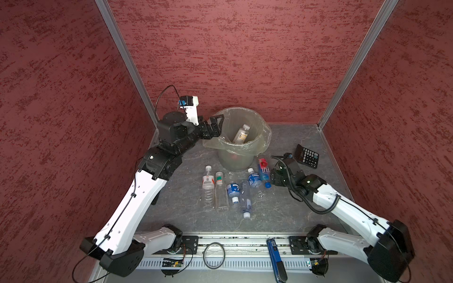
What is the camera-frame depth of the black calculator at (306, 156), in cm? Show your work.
Physical span ≈ 14.3 cm
Edges: (295, 152), (318, 161)
Span in pixels = sqrt((318 - 295)^2 + (161 - 152)^2) = 25 px
Focal length ≈ 170 px
Distance = focal length * physical span / span in pixels = 170 * 14.3 / 25 = 97.2 cm
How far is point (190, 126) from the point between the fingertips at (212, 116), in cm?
12.3
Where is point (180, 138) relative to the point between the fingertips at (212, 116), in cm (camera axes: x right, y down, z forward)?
-6.6, 8.1, -17.4
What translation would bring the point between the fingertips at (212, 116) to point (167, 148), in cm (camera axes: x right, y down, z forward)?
-10.2, 10.9, -16.6
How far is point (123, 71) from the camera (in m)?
0.899
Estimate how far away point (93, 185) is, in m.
0.696
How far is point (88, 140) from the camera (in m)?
0.674
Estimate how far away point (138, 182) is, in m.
0.412
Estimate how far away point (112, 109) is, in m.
0.806
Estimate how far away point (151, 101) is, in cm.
113.8
